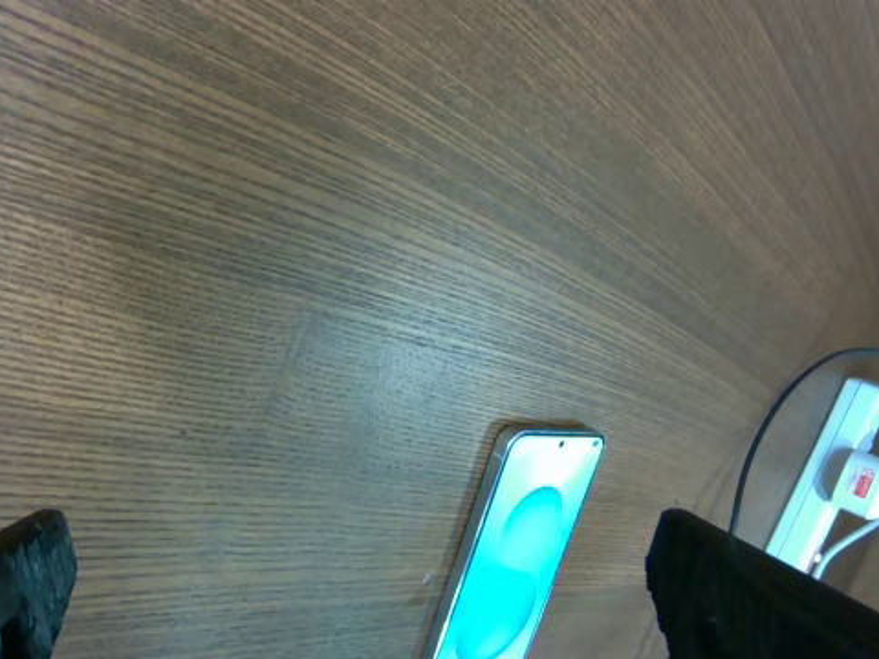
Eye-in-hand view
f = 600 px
**Question:** Tool tip moves 0.3 meters along its heading. Still short of the phone seen at 544,458 afterwards?
[1] Yes
[2] No
**Answer:** [2]

**Question:** Estimate how far the phone seen at 544,458 sits to the left or right of the gripper tips.
[1] 0.077 meters to the left
[2] 0.077 meters to the right
**Answer:** [2]

